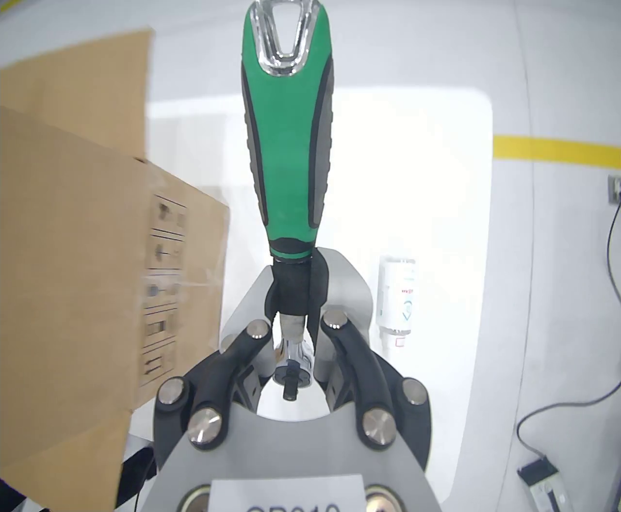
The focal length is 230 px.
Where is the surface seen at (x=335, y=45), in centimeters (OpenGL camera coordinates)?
(14.7, 96.9, -101.3)

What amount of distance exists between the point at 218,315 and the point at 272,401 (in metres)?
0.150

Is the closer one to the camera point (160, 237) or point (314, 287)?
point (314, 287)

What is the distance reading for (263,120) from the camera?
0.223 feet

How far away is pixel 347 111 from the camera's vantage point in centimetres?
33.6

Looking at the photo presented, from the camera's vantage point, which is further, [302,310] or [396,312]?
[396,312]

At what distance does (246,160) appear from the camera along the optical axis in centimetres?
36.4

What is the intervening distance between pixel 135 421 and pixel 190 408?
47.5 centimetres

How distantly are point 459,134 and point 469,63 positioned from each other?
1.002 metres

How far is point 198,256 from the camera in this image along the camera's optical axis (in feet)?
0.957

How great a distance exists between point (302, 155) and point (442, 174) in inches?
12.40

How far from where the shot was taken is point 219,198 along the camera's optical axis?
0.371 m

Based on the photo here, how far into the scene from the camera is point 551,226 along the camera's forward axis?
32.17 inches

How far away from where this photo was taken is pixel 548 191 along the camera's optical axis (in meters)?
0.828

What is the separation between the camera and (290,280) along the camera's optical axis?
0.114 meters

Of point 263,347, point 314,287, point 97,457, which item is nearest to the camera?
point 263,347

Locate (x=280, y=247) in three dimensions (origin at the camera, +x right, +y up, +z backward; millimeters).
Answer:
(-10, 3, -102)

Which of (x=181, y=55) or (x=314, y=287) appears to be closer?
(x=314, y=287)

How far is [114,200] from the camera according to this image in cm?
17.4

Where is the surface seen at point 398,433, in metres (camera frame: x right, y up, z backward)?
(0.023, -0.042, -0.055)

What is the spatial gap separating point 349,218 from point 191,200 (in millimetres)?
204

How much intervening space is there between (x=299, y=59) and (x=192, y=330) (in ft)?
1.027

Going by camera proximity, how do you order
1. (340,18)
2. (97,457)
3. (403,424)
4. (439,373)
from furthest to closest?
(340,18) → (439,373) → (97,457) → (403,424)
